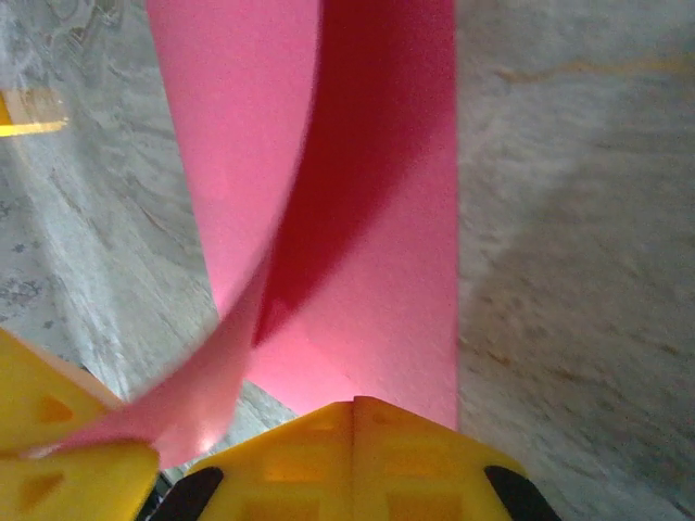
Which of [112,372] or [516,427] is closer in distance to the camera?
[516,427]

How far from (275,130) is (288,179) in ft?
0.04

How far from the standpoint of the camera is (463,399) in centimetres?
8.0

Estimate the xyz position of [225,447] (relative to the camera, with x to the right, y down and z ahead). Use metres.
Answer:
(-0.059, 0.089, 0.202)

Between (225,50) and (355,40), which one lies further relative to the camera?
(225,50)

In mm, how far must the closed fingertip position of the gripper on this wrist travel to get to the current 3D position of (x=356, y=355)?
15

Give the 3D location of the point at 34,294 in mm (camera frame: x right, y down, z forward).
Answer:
(-444, 48, 592)

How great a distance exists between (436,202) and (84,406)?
0.247 feet

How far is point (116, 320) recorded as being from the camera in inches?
11.72

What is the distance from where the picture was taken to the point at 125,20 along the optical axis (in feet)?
0.45

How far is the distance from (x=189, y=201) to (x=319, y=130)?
76 mm

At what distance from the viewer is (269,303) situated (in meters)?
0.12

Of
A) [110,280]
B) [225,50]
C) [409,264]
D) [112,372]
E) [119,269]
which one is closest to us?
[409,264]

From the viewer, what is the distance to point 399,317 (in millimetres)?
86

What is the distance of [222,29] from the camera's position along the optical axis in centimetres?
10.0

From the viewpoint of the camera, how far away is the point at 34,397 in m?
0.08

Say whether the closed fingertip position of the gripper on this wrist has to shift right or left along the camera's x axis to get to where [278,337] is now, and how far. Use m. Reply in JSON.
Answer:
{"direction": "left", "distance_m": 0.022}

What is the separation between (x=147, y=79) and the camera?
0.14 m

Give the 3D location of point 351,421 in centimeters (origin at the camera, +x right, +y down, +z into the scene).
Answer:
(0.0, 3.0, 7.9)

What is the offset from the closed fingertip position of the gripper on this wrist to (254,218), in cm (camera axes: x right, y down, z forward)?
(-2.7, -4.7, 2.3)

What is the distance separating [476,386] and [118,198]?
0.631ft

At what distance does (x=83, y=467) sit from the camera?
72 mm

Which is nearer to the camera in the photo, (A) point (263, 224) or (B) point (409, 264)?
(B) point (409, 264)

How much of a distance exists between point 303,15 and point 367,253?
0.05 metres

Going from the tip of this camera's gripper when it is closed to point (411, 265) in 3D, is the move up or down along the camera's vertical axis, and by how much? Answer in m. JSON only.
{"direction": "up", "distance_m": 0.035}

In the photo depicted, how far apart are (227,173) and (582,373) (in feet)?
0.32

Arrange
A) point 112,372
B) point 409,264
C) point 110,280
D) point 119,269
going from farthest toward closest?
1. point 112,372
2. point 110,280
3. point 119,269
4. point 409,264
